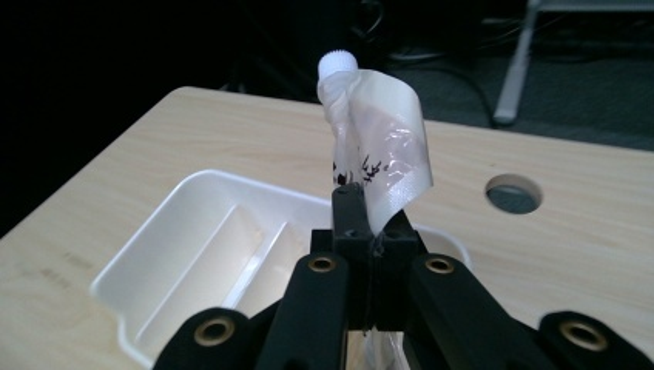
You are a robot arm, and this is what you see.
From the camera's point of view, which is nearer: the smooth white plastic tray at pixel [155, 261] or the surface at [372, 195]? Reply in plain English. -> The nearer one is the surface at [372, 195].
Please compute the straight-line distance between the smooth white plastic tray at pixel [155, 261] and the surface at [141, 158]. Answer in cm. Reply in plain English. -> Roughly 26.3 cm in a straight line.
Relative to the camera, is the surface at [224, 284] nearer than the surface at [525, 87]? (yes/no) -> yes
